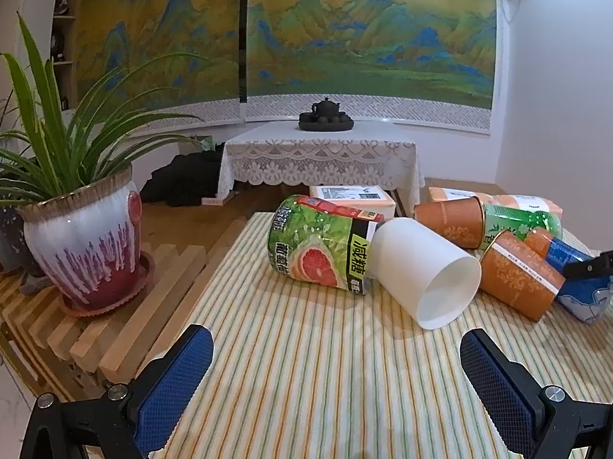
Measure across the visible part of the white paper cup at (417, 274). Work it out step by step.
True span ≈ 6.8 cm
Opposite edges: (400, 303), (442, 237)
Span in the image = √((442 - 400)² + (303 - 237)²) = 78 px
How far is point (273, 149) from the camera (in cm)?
104.7
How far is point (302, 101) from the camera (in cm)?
159.7
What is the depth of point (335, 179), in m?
1.085
